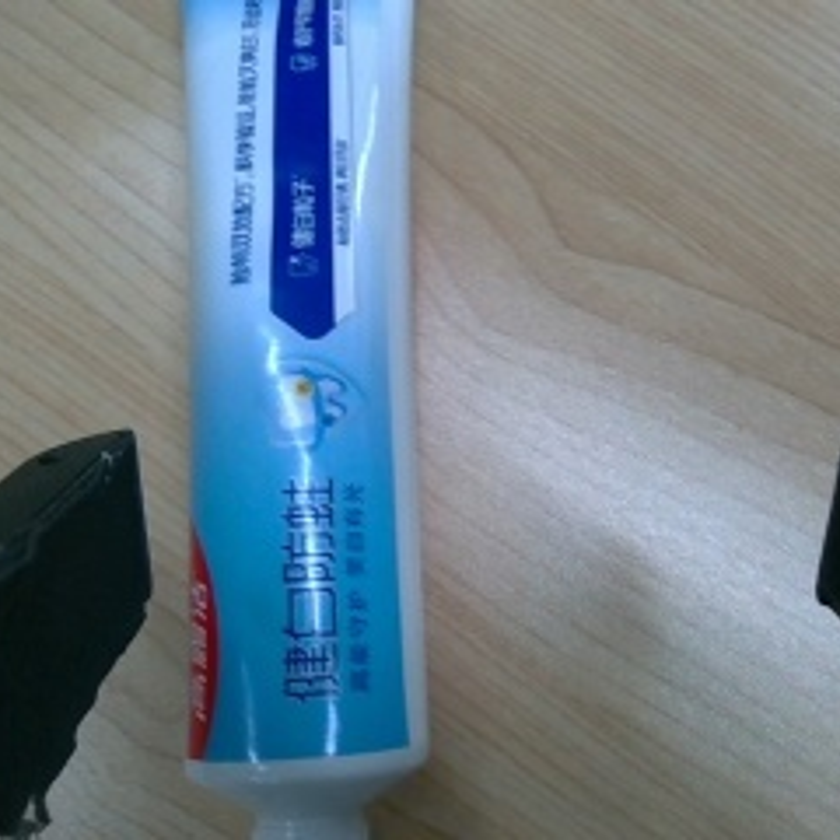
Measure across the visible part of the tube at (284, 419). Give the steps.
Actual size: about 3.7 cm
Edge pixels: (192, 420), (413, 419)
Size in the image = sqrt((413 - 192)^2 + (420 - 419)^2) = 221 px
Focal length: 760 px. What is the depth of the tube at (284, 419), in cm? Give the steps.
Depth = focal length * actual size / size in the image = 760 * 3.7 / 221 = 12.7 cm
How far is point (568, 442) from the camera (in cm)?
15.3
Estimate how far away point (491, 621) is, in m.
0.145
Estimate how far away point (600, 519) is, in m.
0.149
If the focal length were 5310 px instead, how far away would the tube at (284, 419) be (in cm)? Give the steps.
Depth = focal length * actual size / size in the image = 5310 * 3.7 / 221 = 88.9 cm
